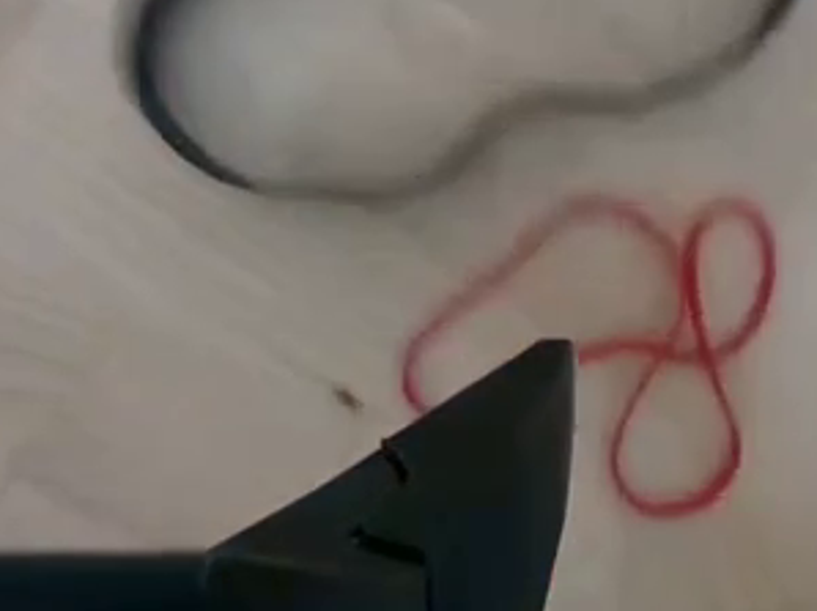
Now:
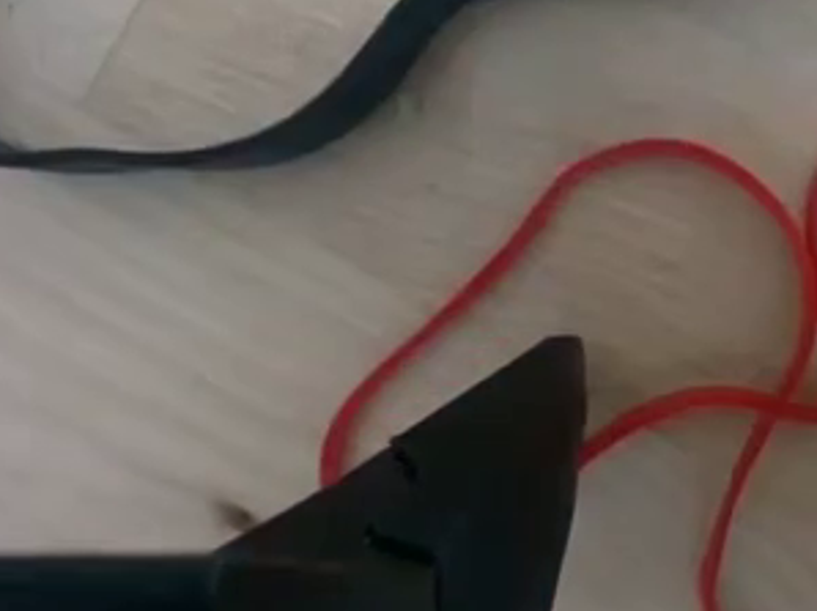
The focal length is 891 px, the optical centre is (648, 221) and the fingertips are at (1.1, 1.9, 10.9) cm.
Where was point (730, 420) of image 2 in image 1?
[637, 358]
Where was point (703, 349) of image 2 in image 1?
[622, 315]
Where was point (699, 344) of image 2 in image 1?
[620, 313]
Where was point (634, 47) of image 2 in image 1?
[596, 149]
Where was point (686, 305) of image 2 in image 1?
[614, 292]
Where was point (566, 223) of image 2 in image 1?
[551, 242]
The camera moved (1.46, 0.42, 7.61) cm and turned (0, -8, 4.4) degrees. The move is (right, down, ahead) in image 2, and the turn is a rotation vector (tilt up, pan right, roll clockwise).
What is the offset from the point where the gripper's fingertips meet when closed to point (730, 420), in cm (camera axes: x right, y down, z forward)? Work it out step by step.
Match in image 1: (637, 358)
Lens distortion: small
Without the rotation = (637, 358) rotated by (0, 8, -4.4) degrees = (773, 355)
Disparity in y = 355 − 420 = -65 px
Pixels from centre = 355 − 221 = 134 px
Depth = (focal length × move down − pixels from centre × move ahead) / disparity = (891 × 0.42 − 134 × 7.61) / (-65) = (374.22 − 1019.74) / (-65) = -645.52 / (-65) = 9.9 cm
Right of the camera = (x − centre x) × depth / focal length = (730 − 648) × 9.9 / 891 = 0.9 cm
Down from the camera = (y − centre y) × depth / focal length = (420 − 221) × 9.9 / 891 = 2.2 cm
Offset = (right, down, depth) − fingertips = (0.9, 2.2, 9.9) − (1.1, 1.9, 10.9) = (-0.2, 0.3, -1.0) cm
Between the fingers? yes
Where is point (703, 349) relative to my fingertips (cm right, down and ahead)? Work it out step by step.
Match in image 1: (622, 315)
Lens distortion: small
Without the rotation = (622, 315) rotated by (0, 8, -4.4) degrees = (754, 313)
Disparity in x = 754 − 703 = 51 px
Pixels from centre = 754 − 648 = 106 px
Depth = (focal length × move right − pixels from centre × move ahead) / disparity = (891 × 1.46 − 106 × 7.61) / 51 = (1300.86 − 806.66) / 51 = 494.2 / 51 = 9.7 cm
Right of the camera = (x − centre x) × depth / focal length = (703 − 648) × 9.7 / 891 = 0.6 cm
Down from the camera = (y − centre y) × depth / focal length = (349 − 221) × 9.7 / 891 = 1.4 cm
Offset = (right, down, depth) − fingertips = (0.6, 1.4, 9.7) − (1.1, 1.9, 10.9) = (-0.5, -0.5, -1.2) cm
Between the fingers? yes
